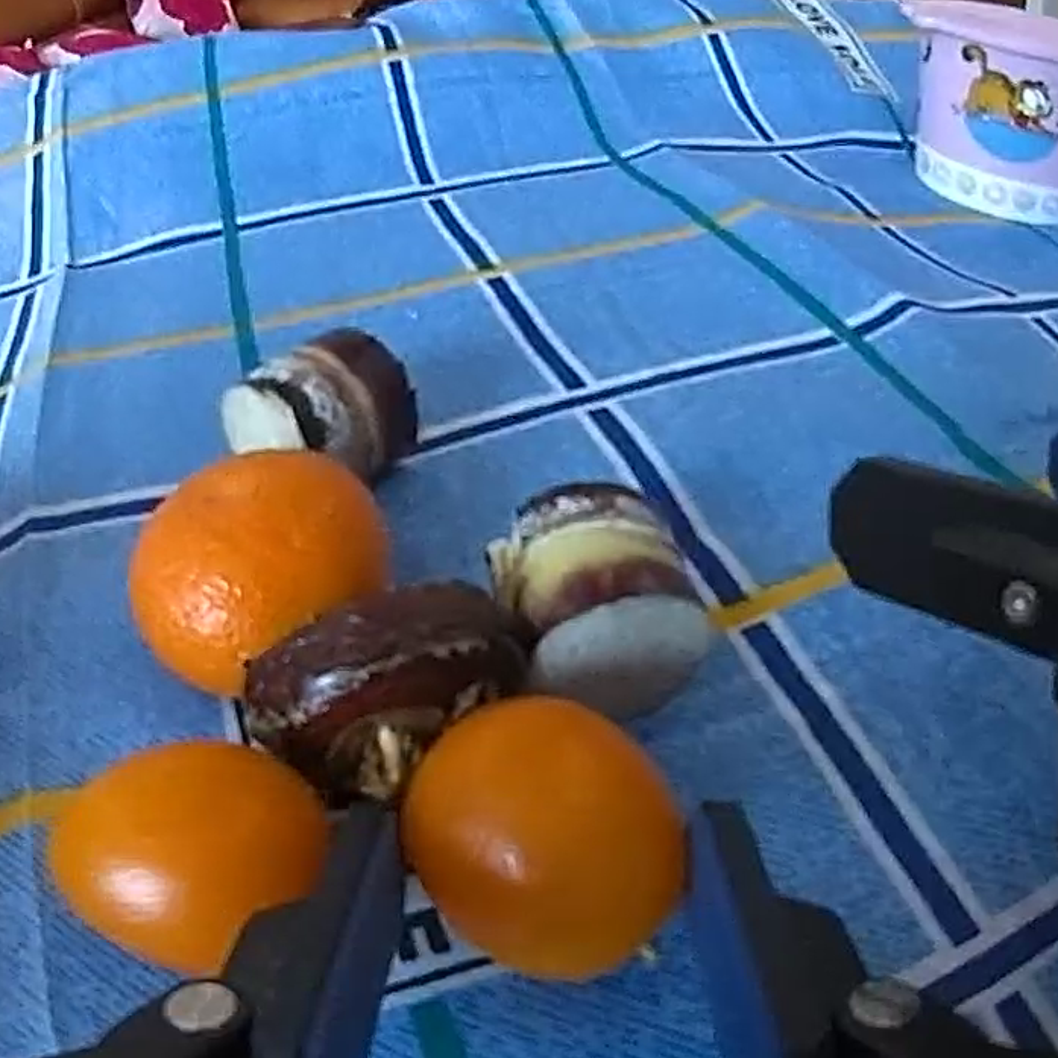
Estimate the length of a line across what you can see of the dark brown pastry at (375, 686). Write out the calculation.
Physical span ≈ 3.9 cm
Edge pixels: (285, 763), (488, 592)
Apparent span = √((488 - 285)² + (763 - 592)²) = 265 px
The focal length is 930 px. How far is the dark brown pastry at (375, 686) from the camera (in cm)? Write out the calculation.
Distance from the camera = focal length × physical span / apparent span = 930 × 3.9 / 265 = 13.7 cm
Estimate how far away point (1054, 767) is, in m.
0.144
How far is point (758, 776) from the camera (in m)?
0.148
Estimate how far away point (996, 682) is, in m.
0.158
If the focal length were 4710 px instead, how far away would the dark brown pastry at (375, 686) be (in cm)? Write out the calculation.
Distance from the camera = focal length × physical span / apparent span = 4710 × 3.9 / 265 = 69.3 cm
